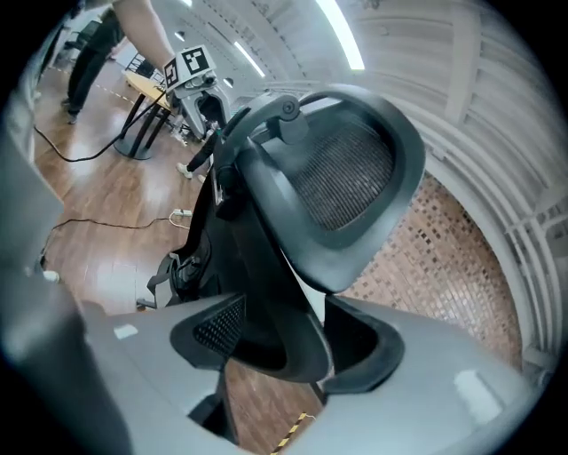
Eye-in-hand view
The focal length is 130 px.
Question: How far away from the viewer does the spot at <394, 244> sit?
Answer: 1048 mm

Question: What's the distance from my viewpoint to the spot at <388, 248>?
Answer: 1071 mm

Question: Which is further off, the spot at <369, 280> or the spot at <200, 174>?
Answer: The spot at <200, 174>

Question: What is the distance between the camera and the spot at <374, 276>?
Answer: 1075 mm

